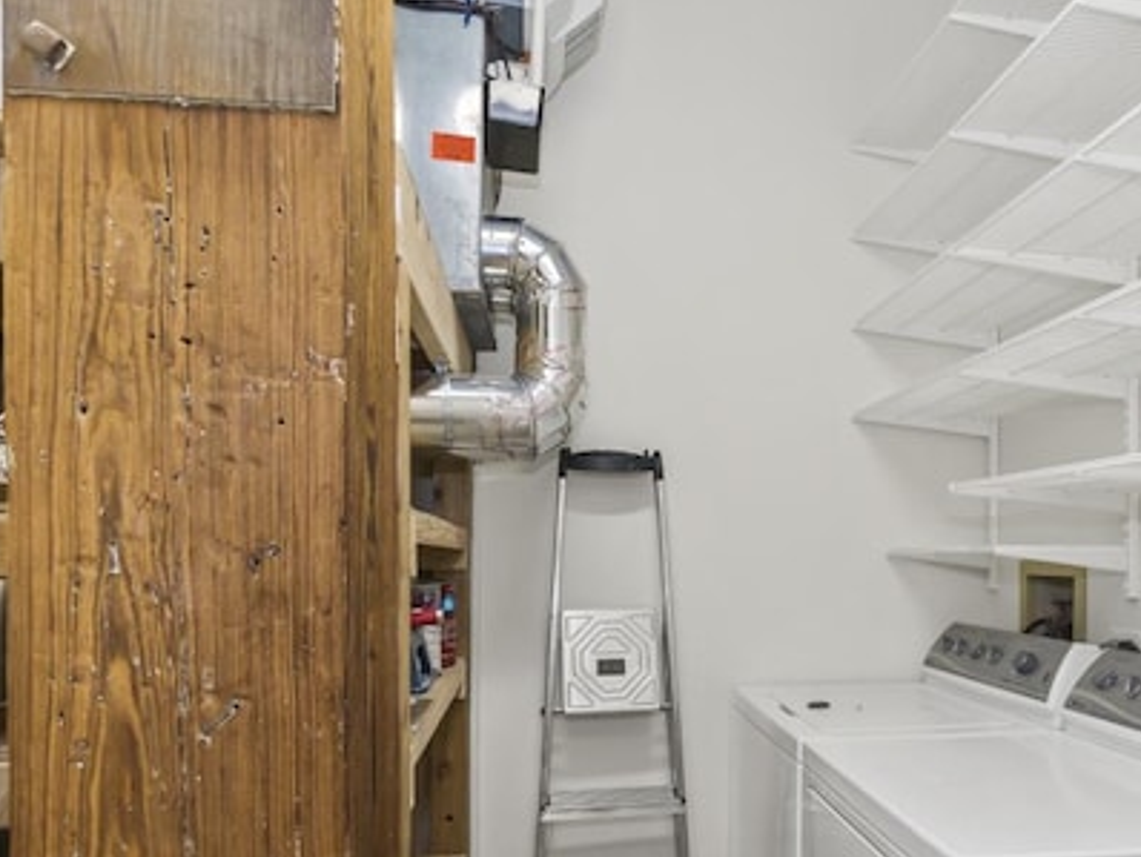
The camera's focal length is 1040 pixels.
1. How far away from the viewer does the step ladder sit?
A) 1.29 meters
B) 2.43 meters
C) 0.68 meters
B
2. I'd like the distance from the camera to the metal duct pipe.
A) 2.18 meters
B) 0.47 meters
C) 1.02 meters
A
